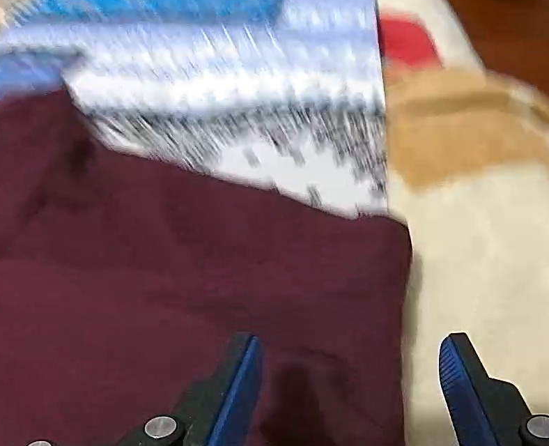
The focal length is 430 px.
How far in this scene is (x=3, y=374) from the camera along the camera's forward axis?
5.98 inches

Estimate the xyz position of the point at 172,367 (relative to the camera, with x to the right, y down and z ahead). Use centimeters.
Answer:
(-4.0, 5.3, 15.3)

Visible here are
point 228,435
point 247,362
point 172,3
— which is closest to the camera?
point 228,435

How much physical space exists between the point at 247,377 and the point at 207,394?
0.046ft

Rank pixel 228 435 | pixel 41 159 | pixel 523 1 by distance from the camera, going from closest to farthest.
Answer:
1. pixel 228 435
2. pixel 41 159
3. pixel 523 1

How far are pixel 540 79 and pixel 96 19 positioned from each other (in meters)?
0.96

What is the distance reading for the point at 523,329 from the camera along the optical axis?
0.16 metres

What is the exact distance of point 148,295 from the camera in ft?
0.59

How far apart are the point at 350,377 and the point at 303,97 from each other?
0.567ft

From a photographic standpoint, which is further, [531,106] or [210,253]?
[531,106]

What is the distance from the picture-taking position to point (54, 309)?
173 millimetres

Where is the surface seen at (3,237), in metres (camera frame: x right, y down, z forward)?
(-0.166, 0.007, 0.224)

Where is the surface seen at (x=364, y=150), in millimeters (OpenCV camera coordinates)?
(48, -40, 228)

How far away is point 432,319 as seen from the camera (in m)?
0.17

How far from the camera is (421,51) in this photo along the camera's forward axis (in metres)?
0.34

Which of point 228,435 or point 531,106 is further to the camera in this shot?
point 531,106

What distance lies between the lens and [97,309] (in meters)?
0.17

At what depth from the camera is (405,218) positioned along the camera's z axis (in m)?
0.20

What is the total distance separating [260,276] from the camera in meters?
0.18

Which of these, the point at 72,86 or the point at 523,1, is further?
the point at 523,1

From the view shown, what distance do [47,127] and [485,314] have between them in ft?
0.87

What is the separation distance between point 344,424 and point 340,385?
1.5 centimetres

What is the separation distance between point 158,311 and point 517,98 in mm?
258
